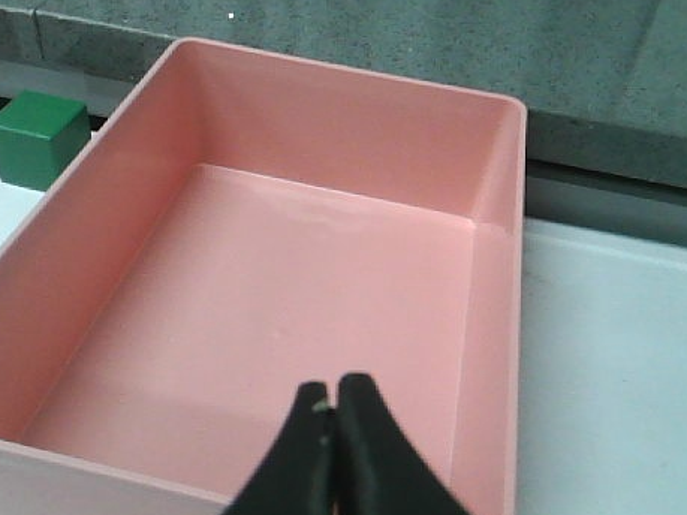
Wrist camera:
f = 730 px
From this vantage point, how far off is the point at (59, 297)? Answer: About 384 mm.
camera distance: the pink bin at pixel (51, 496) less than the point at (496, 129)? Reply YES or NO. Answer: YES.
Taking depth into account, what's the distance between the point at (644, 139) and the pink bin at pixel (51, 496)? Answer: About 399 mm.
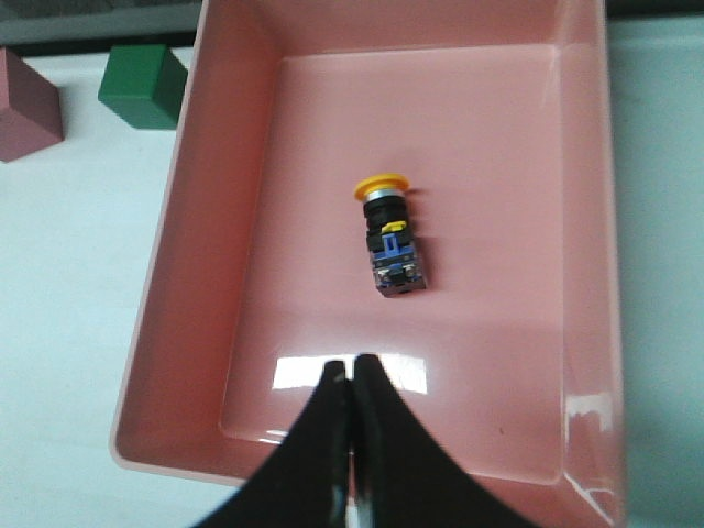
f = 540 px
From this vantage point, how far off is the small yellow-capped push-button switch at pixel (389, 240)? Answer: About 317 mm.
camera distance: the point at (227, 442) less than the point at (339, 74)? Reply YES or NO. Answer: YES.
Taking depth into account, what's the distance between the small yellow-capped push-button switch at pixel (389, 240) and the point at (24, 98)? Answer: About 320 mm.
